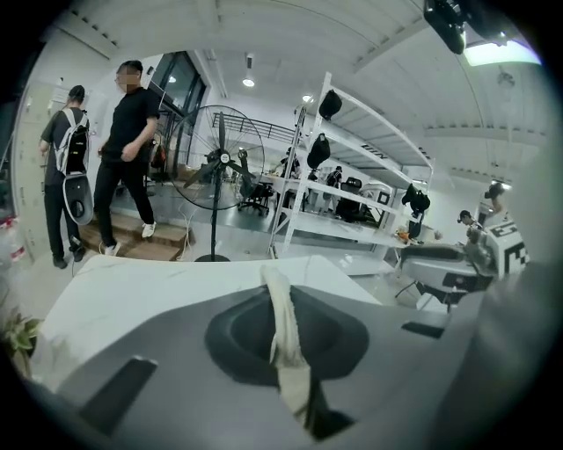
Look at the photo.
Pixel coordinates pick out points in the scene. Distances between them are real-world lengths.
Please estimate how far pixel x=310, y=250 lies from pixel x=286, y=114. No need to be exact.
around 685 cm
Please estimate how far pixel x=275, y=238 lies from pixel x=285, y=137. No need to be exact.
around 626 cm
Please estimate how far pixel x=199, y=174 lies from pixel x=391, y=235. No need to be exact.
around 270 cm
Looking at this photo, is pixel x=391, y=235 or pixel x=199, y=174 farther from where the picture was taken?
pixel x=391, y=235
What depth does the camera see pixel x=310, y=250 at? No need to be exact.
around 175 cm
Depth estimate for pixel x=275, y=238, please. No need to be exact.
around 183 cm
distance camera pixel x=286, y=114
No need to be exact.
around 551 cm
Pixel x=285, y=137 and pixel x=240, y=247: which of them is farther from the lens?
pixel x=285, y=137
